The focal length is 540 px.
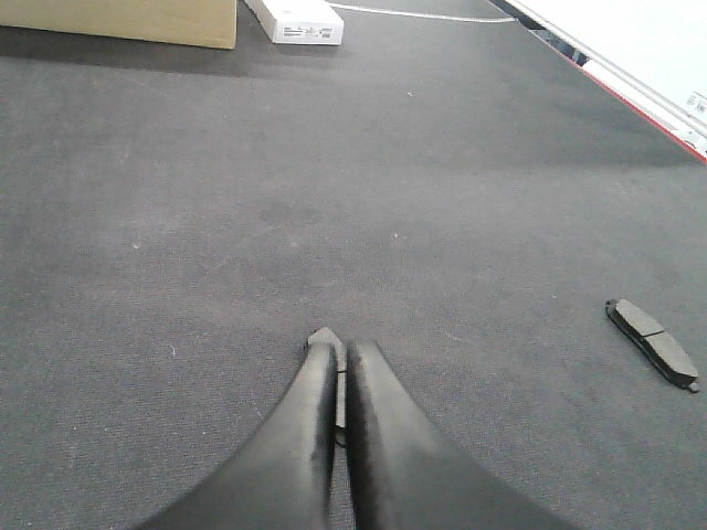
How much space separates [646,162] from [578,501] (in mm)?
662

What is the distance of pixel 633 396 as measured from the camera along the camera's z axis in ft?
1.60

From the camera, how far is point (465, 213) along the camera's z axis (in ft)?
2.24

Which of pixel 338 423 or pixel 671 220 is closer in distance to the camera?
pixel 338 423

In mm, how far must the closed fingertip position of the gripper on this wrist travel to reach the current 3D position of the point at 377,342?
373

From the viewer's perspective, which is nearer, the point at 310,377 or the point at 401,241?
the point at 310,377

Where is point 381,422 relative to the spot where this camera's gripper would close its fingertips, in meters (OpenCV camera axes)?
(0.006, -0.003, -0.038)

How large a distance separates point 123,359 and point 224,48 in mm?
700

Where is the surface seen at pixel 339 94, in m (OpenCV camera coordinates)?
(-0.001, -0.244, 0.908)

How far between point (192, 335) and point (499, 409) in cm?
26.3

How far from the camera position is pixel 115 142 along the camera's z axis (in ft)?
2.23

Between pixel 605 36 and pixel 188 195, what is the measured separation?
3.356ft

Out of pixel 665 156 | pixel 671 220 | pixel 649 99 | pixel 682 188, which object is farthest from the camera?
pixel 649 99

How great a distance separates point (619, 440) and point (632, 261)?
280 millimetres

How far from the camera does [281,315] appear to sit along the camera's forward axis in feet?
1.62

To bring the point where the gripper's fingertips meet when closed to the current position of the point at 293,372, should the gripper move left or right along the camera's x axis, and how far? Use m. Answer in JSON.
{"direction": "left", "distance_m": 0.039}

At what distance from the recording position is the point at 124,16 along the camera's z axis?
0.91 m

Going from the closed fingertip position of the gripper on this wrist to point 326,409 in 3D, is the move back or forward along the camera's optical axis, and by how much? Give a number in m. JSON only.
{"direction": "back", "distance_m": 0.031}

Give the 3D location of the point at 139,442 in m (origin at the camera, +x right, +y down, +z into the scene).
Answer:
(-0.138, 0.139, 0.377)

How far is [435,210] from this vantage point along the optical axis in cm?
67.5

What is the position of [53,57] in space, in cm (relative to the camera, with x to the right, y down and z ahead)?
(-43.8, -28.0, 83.8)

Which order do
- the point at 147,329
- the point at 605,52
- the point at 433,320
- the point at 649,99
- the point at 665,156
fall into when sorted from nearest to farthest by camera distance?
the point at 147,329 → the point at 433,320 → the point at 665,156 → the point at 649,99 → the point at 605,52

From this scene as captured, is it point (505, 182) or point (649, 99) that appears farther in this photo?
point (649, 99)

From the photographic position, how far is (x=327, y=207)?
643 millimetres

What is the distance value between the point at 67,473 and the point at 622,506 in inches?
15.27

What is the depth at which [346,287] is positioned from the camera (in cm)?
53.7

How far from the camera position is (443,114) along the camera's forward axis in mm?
911
